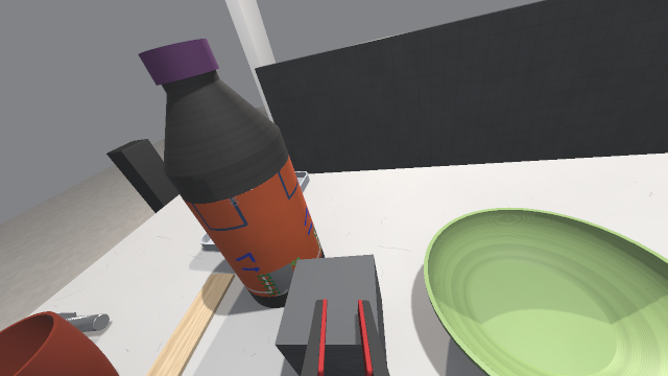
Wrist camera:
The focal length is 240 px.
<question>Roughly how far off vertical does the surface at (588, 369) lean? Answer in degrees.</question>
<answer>89</answer>
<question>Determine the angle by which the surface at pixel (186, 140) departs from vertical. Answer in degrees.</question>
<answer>31</answer>
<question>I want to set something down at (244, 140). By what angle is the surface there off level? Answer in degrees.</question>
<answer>59</answer>
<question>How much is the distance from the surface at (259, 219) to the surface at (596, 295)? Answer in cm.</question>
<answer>19</answer>
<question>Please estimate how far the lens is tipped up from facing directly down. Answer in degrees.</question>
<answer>57</answer>
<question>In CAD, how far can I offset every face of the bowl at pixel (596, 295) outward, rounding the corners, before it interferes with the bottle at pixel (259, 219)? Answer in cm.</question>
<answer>8</answer>
